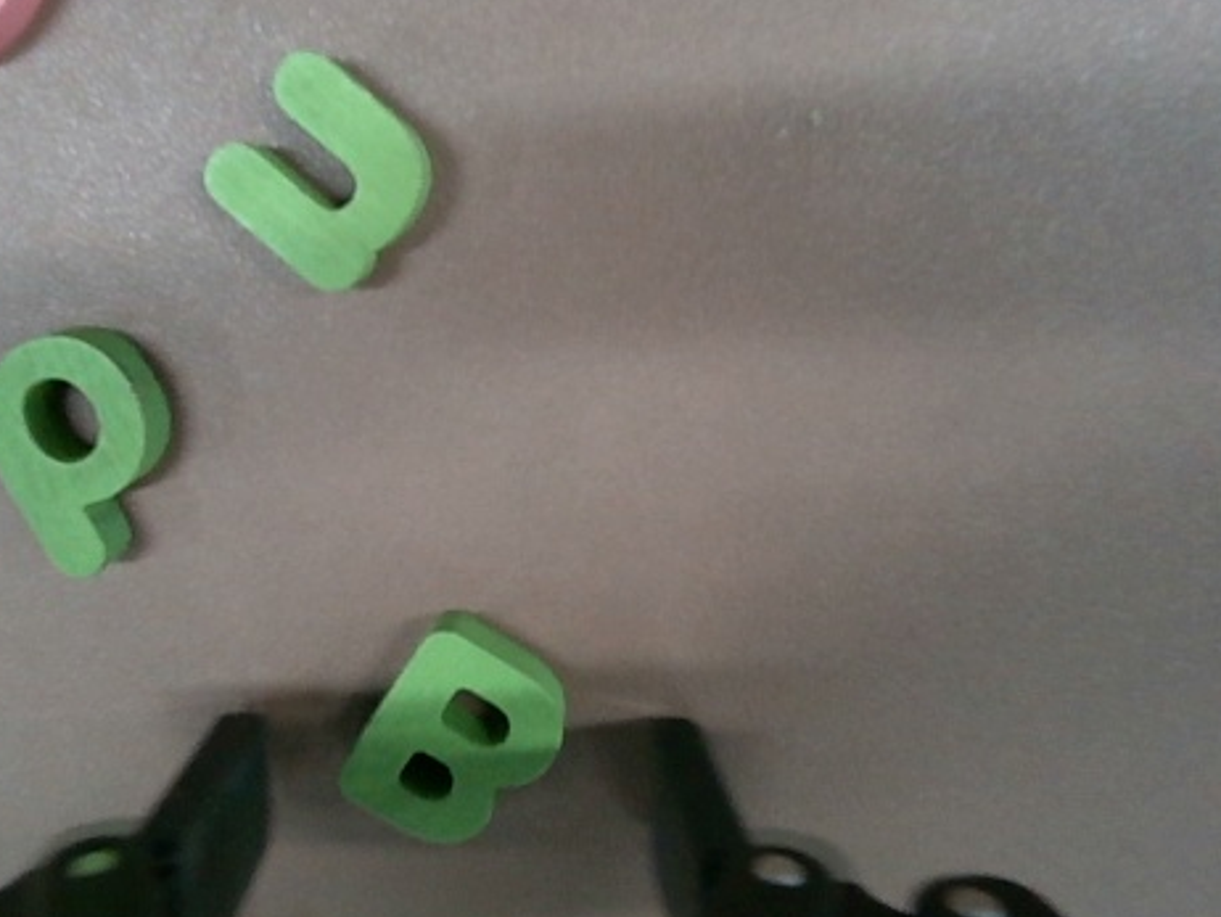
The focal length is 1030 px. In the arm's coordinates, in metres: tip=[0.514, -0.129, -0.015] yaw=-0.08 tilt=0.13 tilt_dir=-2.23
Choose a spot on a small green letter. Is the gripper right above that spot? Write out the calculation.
Small green letter: pixel (67, 482)
Where the gripper would land: (454, 802)
Error right in the picture: about -0.050 m
Error up in the picture: about 0.057 m
Picture right, in the arm's axes = (cos(yaw), sin(yaw)) = (cos(-0.08), sin(-0.08)) = (0.997, -0.080)
Picture up, in the arm's axes = (-sin(yaw), cos(yaw)) = (0.080, 0.997)
Move = error right * picture right + error up * picture up = -0.050 * (0.997, -0.080) + 0.057 * (0.080, 0.997) = (-0.045, 0.061) m
New position = tip + move = (0.514, -0.129) + (-0.045, 0.061) = (0.469, -0.068) m
Distance to move = sqrt((-0.045)^2 + 0.061^2) = 0.076 m
Lined up (within 0.02 m)? 0.076 >= 0.02, so no
